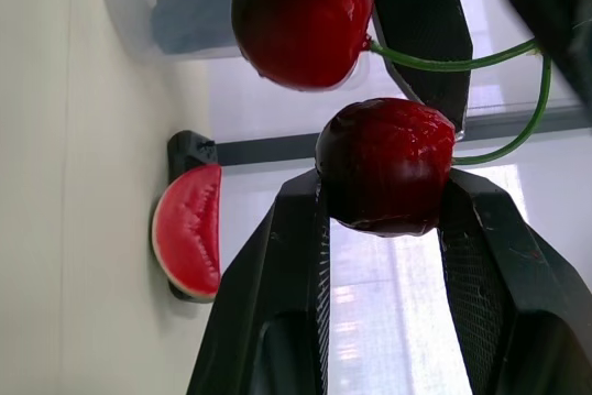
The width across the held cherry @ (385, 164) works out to 0.028 m.
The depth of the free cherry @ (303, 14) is 0.090 m.
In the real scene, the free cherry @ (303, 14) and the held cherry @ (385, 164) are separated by 0.036 m, point to point.
